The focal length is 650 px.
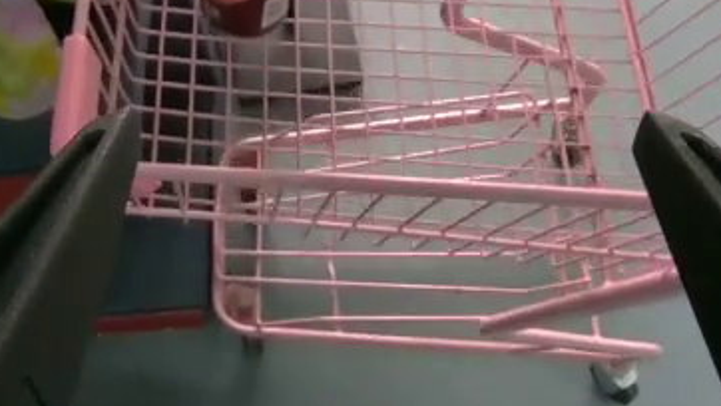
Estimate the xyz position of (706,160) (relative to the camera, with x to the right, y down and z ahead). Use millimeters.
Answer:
(54, -7, 107)

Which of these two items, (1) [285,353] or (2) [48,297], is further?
(1) [285,353]

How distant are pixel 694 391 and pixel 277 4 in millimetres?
832

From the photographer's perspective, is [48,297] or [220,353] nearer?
[48,297]

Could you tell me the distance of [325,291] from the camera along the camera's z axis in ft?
3.110

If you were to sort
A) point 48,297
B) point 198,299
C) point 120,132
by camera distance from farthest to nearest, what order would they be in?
point 198,299, point 120,132, point 48,297

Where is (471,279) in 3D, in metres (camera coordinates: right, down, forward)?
(0.160, 0.109, 0.990)

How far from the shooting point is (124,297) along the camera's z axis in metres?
0.876

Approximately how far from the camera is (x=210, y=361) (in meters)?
0.952

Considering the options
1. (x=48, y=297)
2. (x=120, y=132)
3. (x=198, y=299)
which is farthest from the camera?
(x=198, y=299)

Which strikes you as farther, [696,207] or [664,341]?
[664,341]

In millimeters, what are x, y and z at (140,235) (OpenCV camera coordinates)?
(-297, 43, 899)

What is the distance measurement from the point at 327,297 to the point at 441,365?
186 millimetres

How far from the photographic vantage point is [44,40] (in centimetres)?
47.9

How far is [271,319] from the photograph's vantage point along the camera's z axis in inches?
36.75

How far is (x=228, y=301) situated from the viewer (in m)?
0.889

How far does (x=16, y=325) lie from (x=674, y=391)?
104.1 cm

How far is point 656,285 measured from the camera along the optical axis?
44.0cm

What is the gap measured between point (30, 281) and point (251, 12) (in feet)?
1.312

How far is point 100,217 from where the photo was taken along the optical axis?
102mm

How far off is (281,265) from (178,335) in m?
0.176

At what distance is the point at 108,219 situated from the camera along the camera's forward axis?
0.345 ft

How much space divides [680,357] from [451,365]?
1.064 ft
